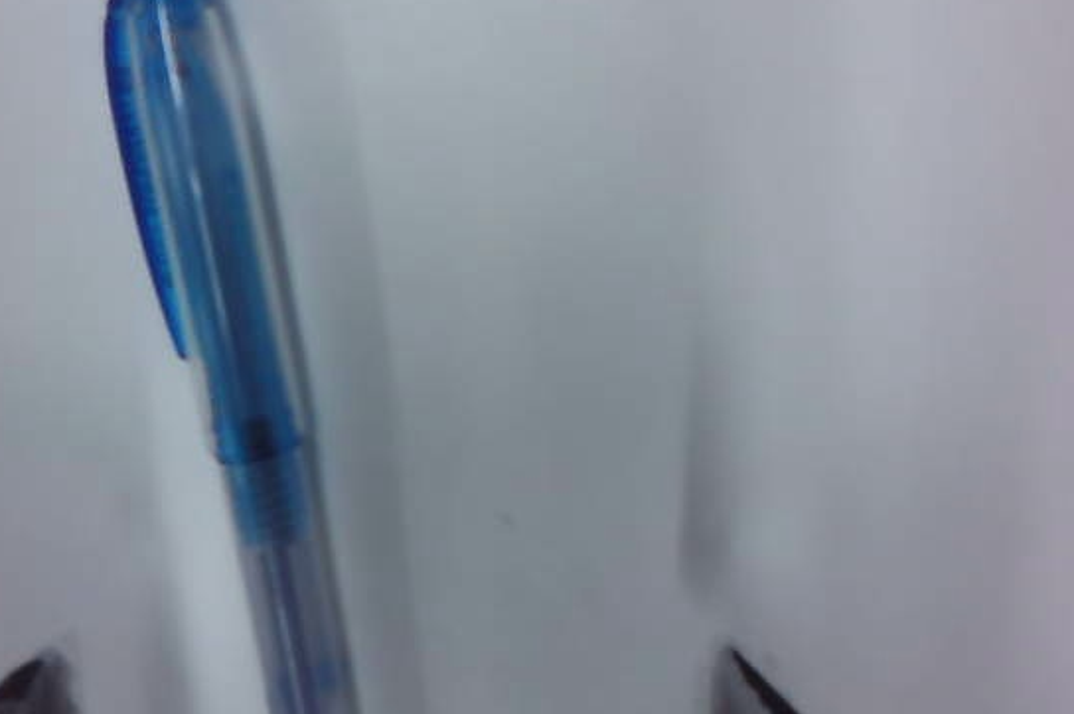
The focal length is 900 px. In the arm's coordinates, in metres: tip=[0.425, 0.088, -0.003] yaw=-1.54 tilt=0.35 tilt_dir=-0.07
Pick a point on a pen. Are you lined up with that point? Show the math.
Pen: at (194, 160)
Where the gripper would land: (390, 525)
Gap right in the picture ~ -0.023 m
Gap up in the picture ~ 0.052 m
Picture right, in the arm's axes = (cos(yaw), sin(yaw)) = (cos(-1.54), sin(-1.54)) = (0.031, -1.000)
Picture up, in the arm's axes = (-sin(yaw), cos(yaw)) = (1.000, 0.031)
Move = gap right * picture right + gap up * picture up = -0.023 * (0.031, -1.000) + 0.052 * (1.000, 0.031) = (0.051, 0.025) m
New position = tip + move = (0.425, 0.088) + (0.051, 0.025) = (0.476, 0.113) m
Length of the move = sqrt(0.051**2 + 0.025**2) = 0.057 m
Lined up (within 0.02 m)? 0.057 >= 0.02, so no
